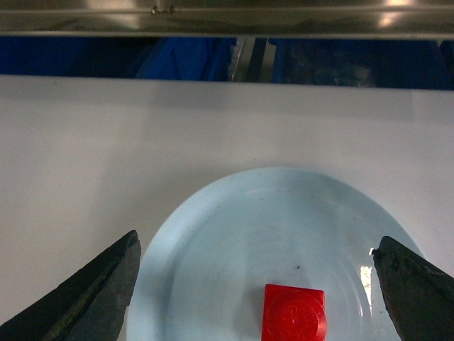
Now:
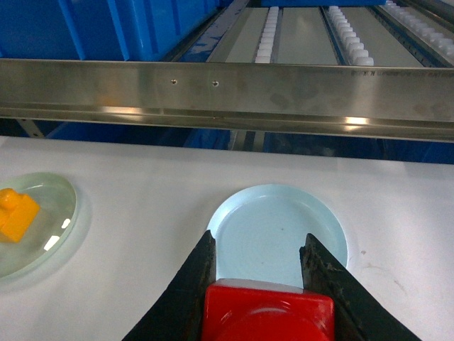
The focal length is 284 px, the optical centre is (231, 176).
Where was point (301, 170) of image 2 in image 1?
[337, 119]
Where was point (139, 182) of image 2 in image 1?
[37, 150]
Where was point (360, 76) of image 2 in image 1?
out of view
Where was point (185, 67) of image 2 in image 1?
out of view
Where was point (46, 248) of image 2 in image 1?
out of view
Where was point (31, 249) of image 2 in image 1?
out of view
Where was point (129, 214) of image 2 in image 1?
[9, 218]
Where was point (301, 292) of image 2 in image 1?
on the gripper
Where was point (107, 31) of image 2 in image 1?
out of view
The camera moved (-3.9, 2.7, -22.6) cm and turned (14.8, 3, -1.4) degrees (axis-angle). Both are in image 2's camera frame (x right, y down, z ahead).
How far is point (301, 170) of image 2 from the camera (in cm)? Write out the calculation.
Same point in image 1: (337, 119)
Lens distortion: small
Corrected for the turn = (337, 119) rotated by (-14.8, -3, 1.4) degrees = (319, 196)
Parallax in y = 196 − 170 = 26 px
Pixels from centre = 196 − 176 = 20 px
Depth = (focal length × move down − pixels from centre × move ahead) / parallax = (284 × 2.7 − 20 × (-22.6)) / 26 = (766.8 − (-452)) / 26 = 1218.8 / 26 = 46.9 cm
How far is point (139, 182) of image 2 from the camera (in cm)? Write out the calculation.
Same point in image 1: (37, 150)
Lens distortion: small
Corrected for the turn = (37, 150) rotated by (-14.8, -3, 1.4) degrees = (13, 219)
Parallax in x = 13 − 139 = -126 px
Pixels from centre = 13 − 231 = -218 px
Depth = (focal length × move right − pixels from centre × move ahead) / parallax = (284 × (-3.9) − (-218) × (-22.6)) / (-126) = (-1107.6 − 4926.8) / (-126) = -6034.4 / (-126) = 47.9 cm
